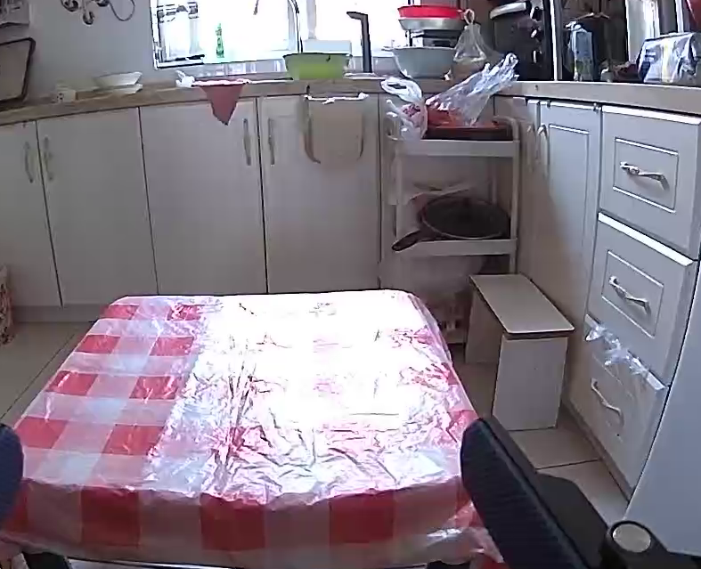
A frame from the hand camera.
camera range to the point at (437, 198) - 1.633 m
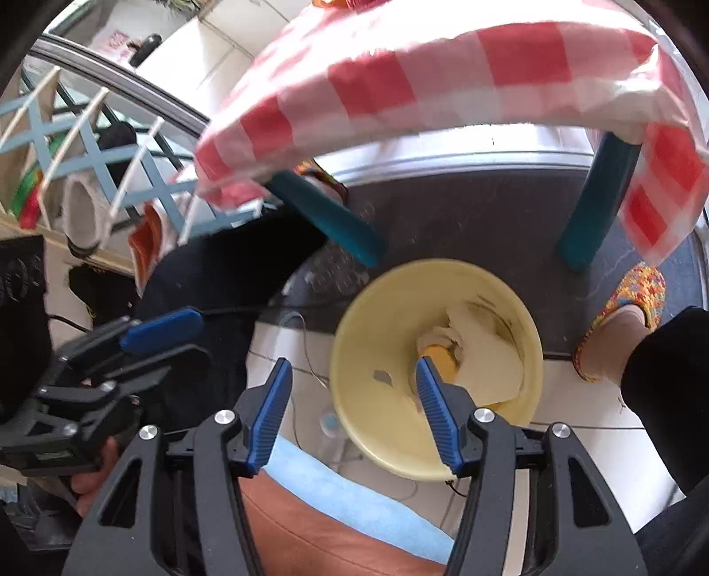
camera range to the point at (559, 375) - 0.347 m
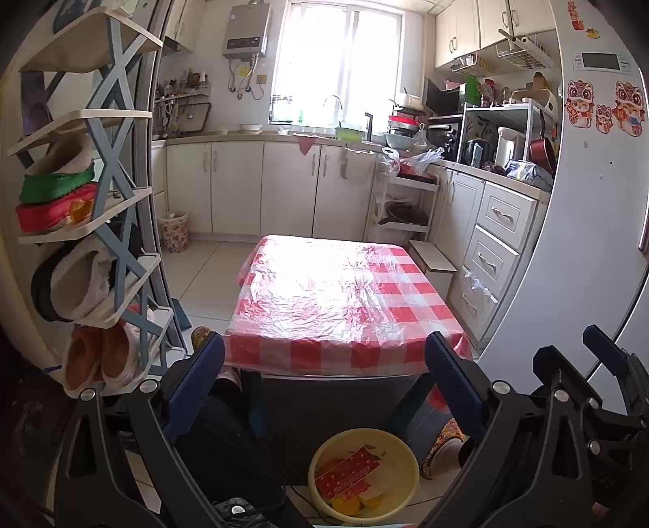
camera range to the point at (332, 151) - 1.483 m
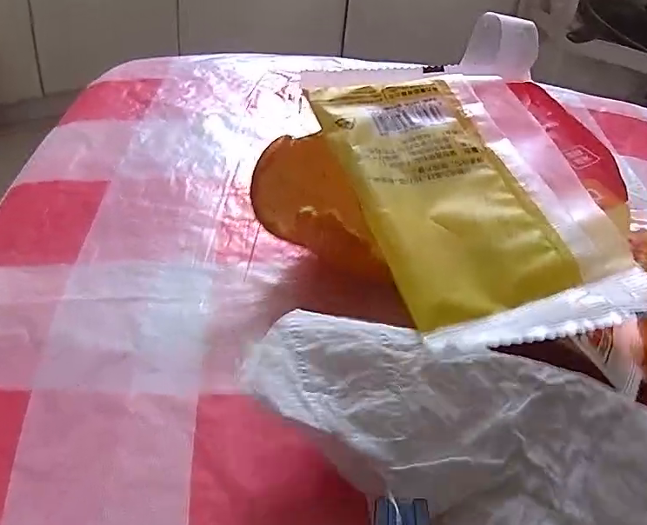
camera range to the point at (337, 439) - 0.109 m
